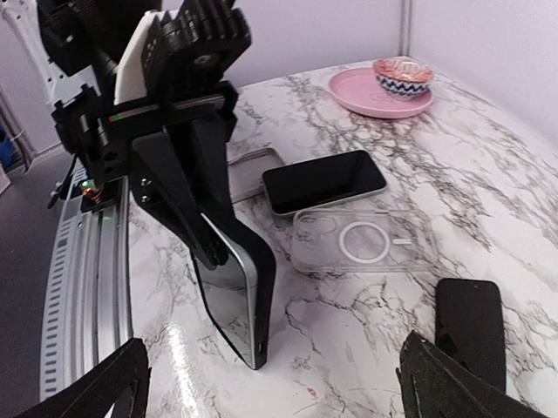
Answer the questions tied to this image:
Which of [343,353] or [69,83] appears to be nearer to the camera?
[343,353]

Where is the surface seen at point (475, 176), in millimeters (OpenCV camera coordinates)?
(284, -43, 353)

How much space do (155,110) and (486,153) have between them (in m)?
0.463

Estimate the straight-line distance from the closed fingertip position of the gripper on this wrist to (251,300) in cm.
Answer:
5.1

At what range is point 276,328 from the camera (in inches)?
9.98

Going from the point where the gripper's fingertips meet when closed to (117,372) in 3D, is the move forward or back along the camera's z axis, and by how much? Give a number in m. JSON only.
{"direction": "back", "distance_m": 0.021}

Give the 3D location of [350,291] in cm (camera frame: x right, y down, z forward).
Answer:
(7.4, 7.9, 26.9)

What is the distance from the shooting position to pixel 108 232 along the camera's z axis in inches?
14.26

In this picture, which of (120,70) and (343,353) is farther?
(343,353)

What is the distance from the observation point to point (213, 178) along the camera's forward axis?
0.160 metres

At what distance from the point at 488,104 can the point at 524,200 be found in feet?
0.976

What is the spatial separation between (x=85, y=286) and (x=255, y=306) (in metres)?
0.272

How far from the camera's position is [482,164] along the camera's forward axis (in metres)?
0.368

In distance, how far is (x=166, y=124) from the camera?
15.1cm

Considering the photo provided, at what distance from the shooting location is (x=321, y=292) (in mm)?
274

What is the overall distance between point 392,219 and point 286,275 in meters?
0.138

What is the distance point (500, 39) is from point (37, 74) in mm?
981

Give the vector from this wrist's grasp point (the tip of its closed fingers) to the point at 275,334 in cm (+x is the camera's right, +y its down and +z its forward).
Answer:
(0.2, 6.1, 15.6)

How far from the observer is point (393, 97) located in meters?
0.498

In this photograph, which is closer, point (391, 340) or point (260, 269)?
point (260, 269)

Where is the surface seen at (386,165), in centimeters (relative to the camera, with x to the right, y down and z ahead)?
(15.6, -5.7, 38.7)

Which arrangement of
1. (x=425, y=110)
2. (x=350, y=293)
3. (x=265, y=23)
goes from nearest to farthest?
1. (x=350, y=293)
2. (x=425, y=110)
3. (x=265, y=23)

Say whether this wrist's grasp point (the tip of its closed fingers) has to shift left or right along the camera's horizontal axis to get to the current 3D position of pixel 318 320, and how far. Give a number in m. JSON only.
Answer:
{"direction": "right", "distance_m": 0.041}

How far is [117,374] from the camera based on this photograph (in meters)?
0.072

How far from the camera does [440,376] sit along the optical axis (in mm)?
67

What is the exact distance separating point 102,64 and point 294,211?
24.1 centimetres

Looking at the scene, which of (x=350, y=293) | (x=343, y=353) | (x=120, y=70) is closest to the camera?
(x=120, y=70)
